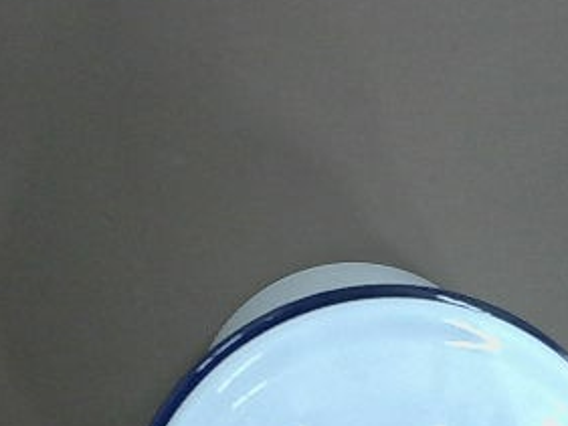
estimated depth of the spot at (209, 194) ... 291 millimeters
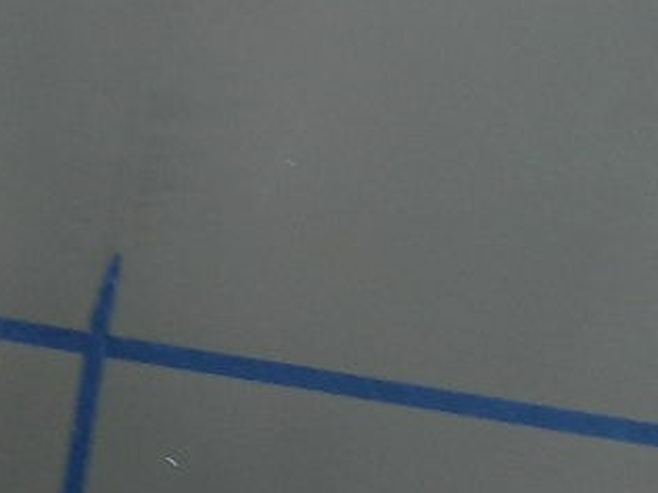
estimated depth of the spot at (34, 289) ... 432 millimeters
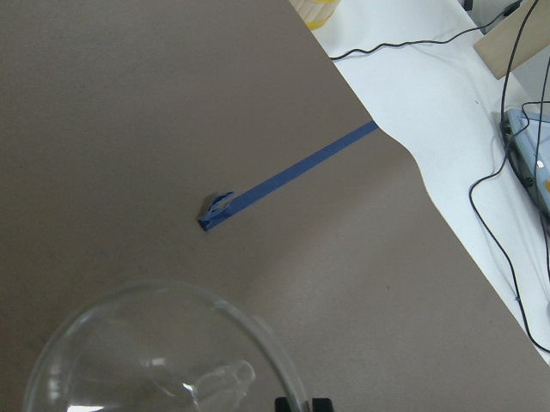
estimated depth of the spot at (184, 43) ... 317 millimeters
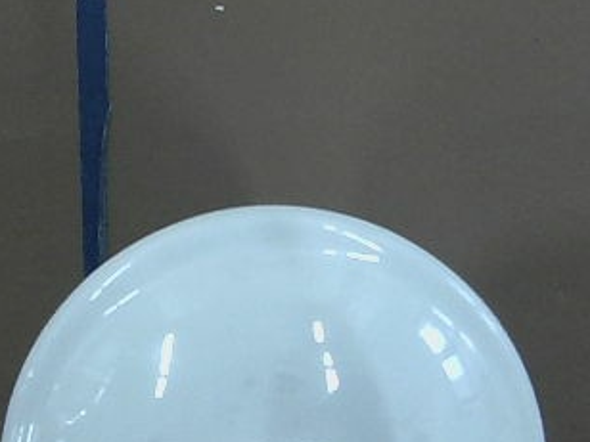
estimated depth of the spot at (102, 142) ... 274 millimeters
